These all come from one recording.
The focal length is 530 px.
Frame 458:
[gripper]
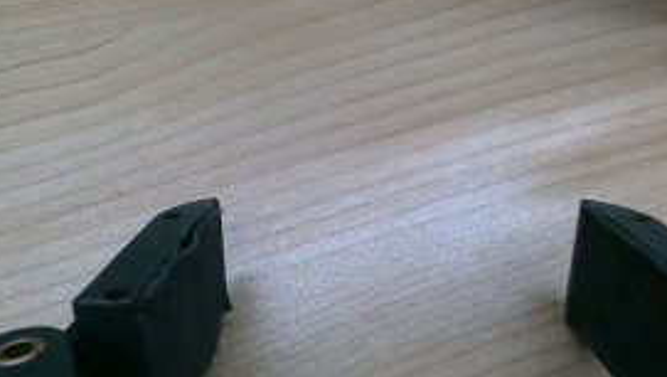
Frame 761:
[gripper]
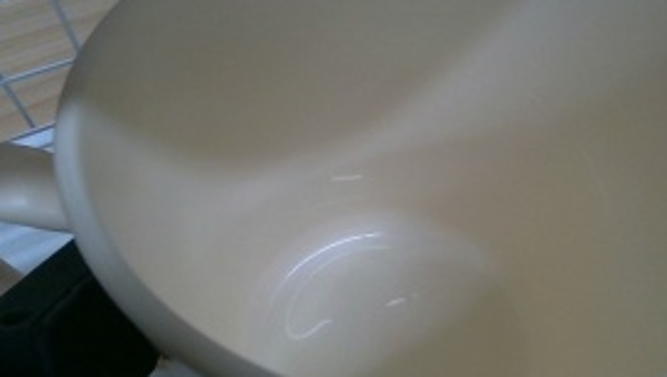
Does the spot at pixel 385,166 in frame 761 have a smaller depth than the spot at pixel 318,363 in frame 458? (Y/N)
N
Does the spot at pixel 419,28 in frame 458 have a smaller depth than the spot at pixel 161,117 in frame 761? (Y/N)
N
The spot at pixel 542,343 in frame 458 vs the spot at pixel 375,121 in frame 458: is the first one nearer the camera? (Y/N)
Y
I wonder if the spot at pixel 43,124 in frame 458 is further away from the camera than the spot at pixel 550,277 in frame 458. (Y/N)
Y
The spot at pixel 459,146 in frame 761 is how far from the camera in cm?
12.1
